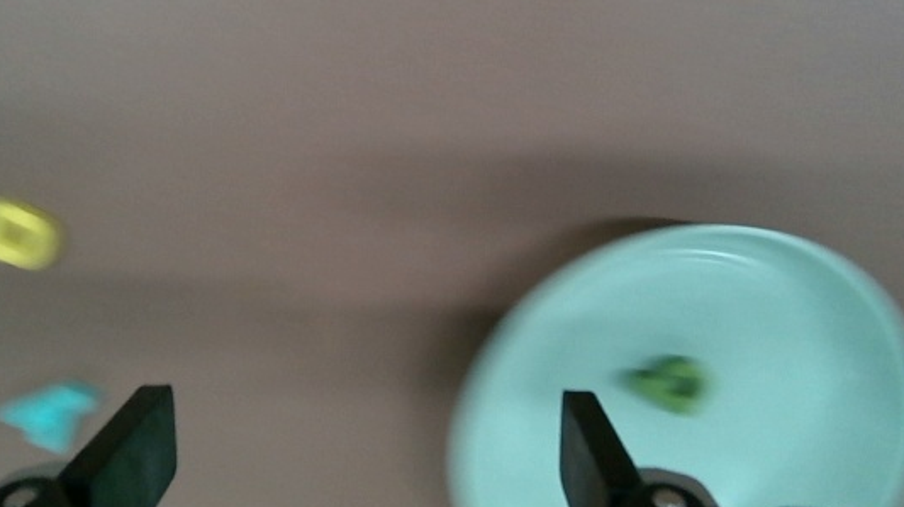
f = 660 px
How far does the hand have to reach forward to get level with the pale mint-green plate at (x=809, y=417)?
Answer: Around 12.6 centimeters.
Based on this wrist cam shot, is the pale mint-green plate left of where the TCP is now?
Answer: No.
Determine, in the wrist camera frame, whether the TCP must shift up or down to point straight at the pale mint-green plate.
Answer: Down.
